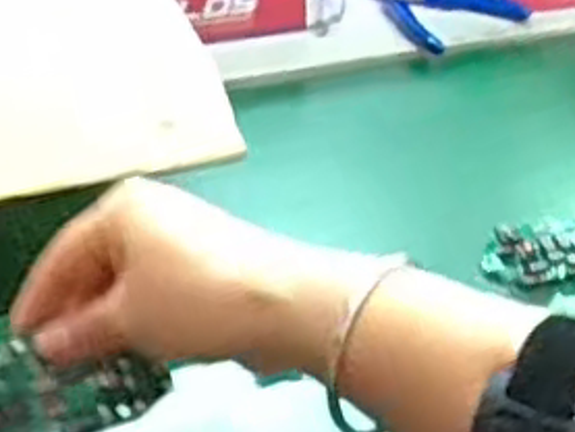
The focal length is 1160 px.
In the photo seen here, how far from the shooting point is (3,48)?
1.957 ft

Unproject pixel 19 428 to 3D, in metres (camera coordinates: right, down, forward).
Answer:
(-0.100, 0.080, 0.448)

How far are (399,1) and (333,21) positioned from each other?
5.6 cm

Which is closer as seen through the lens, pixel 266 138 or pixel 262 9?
pixel 262 9

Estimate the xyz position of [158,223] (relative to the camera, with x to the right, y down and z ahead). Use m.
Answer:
(-0.044, 0.002, 0.408)

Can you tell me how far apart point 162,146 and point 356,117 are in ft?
1.43

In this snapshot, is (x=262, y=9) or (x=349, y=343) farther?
(x=262, y=9)

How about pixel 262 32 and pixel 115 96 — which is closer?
pixel 115 96

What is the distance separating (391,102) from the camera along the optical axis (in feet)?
3.14

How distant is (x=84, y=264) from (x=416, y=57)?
0.39 metres

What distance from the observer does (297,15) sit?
77.7 centimetres

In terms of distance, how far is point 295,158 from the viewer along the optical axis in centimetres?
98.2

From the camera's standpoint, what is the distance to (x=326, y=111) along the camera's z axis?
37.67 inches

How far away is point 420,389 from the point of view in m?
0.35

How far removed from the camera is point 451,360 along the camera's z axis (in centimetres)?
34.6

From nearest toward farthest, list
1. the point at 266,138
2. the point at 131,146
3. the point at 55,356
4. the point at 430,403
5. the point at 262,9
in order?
the point at 430,403, the point at 55,356, the point at 131,146, the point at 262,9, the point at 266,138

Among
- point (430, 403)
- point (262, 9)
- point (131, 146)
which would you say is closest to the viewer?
point (430, 403)

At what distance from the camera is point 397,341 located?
0.35 meters

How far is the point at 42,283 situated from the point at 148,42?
0.18 meters

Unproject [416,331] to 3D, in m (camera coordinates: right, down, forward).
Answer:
(0.039, 0.035, 0.350)

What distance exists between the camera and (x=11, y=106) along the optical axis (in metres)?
0.57

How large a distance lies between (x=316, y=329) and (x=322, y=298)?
0.01 m

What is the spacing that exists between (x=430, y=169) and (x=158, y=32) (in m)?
0.44
